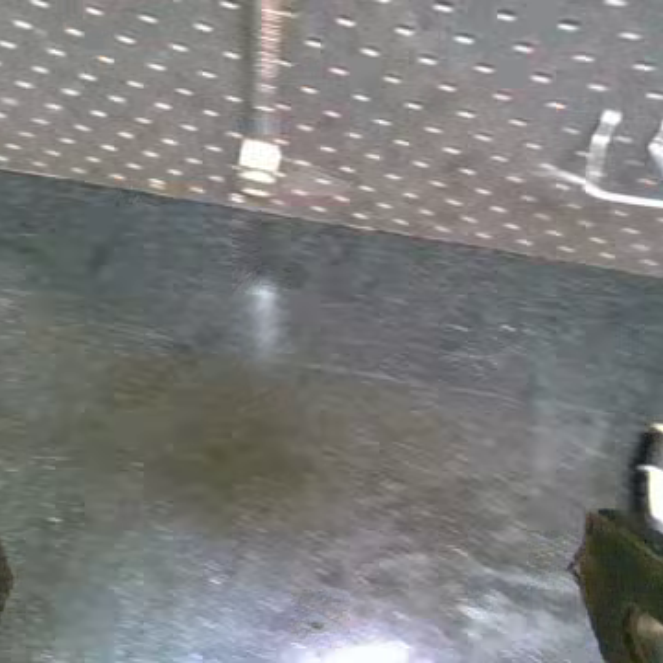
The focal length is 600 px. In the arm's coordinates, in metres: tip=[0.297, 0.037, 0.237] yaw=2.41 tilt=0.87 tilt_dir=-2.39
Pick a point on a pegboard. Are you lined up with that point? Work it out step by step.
Pegboard: at (444, 94)
Going straight down, the gripper lands at: (260, 575)
Gap right in the picture ≈ 0.076 m
Gap up in the picture ≈ 0.212 m
Picture right, in the arm's axes = (cos(yaw), sin(yaw)) = (cos(2.41), sin(2.41)) = (-0.744, 0.668)
Picture up, in the arm's axes = (-sin(yaw), cos(yaw)) = (-0.668, -0.744)
Move = gap right × picture right + gap up × picture up = 0.076 × (-0.744, 0.668) + 0.212 × (-0.668, -0.744) = (-0.198, -0.107) m
Target = tip + move = (0.297, 0.037) + (-0.198, -0.107) = (0.099, -0.070) m
Distance to move = √((-0.198)² + (-0.107)²) = 0.225 m
Lined up (within 0.02 m)? 0.225 ≥ 0.02, so no
